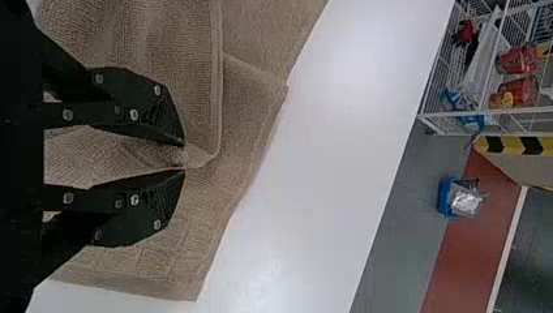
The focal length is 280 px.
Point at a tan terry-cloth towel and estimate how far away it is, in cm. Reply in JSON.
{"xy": [158, 269], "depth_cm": 23.6}
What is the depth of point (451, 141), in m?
1.772
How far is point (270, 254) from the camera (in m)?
0.291
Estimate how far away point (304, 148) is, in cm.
30.1
